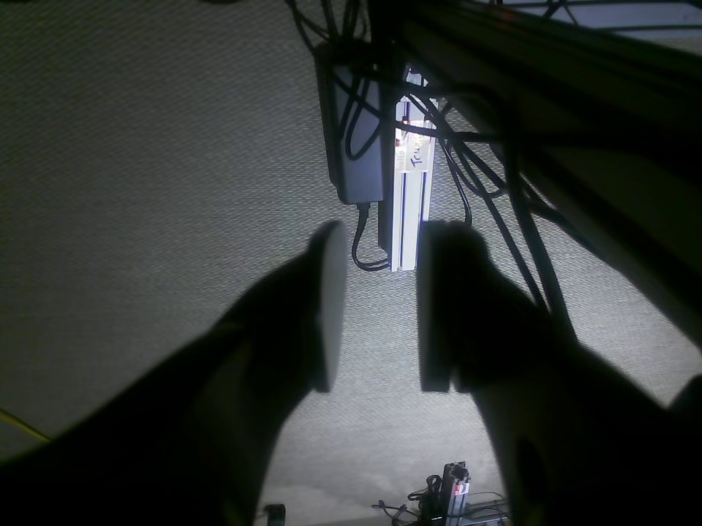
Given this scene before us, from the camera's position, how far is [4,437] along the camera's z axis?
1.009m

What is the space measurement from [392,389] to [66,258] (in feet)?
2.420

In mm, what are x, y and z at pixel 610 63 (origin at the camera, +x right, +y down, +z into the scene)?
(103, -80, 148)

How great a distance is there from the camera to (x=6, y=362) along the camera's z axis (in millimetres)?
862

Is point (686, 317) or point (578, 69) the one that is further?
point (578, 69)

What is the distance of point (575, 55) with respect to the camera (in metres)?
0.166

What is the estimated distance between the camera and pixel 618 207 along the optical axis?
0.448 feet

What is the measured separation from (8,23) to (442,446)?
128.3cm

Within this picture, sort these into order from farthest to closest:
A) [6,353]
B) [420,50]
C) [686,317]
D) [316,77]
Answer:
[6,353], [316,77], [420,50], [686,317]

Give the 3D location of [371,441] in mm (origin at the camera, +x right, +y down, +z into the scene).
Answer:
(63, 520, 1148)

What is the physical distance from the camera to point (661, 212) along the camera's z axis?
0.118m

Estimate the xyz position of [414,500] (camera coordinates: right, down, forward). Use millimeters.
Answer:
(226, 835, 1364)

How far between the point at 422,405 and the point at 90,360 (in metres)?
0.772

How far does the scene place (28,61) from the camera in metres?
0.557

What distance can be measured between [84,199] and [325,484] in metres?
1.063

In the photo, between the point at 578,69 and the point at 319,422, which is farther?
the point at 319,422

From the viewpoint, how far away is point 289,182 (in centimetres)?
65.3

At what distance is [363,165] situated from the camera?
58.8 cm

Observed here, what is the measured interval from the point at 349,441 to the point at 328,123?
0.911m

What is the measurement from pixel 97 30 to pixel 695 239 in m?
0.666

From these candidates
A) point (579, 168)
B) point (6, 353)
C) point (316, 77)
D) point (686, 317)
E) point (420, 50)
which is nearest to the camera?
point (686, 317)

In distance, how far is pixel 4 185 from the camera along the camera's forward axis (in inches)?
25.65

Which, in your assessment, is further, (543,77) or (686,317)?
(543,77)
